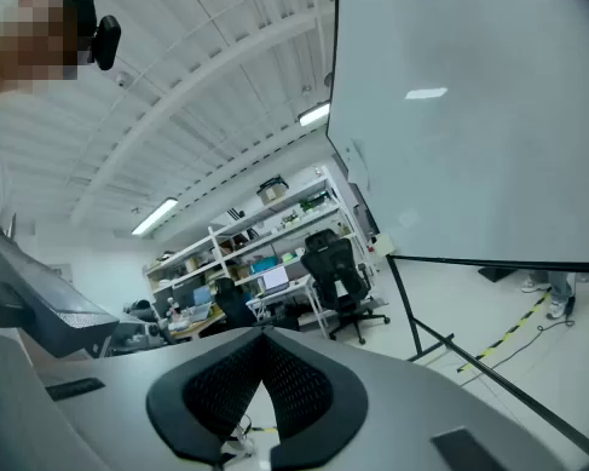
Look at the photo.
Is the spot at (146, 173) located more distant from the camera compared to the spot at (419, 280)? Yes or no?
No
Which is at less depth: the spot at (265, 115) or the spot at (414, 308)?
The spot at (414, 308)
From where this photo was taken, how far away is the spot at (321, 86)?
Around 2.22 meters
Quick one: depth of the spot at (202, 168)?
Around 2.87 meters
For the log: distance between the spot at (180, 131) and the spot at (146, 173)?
Around 0.99 meters
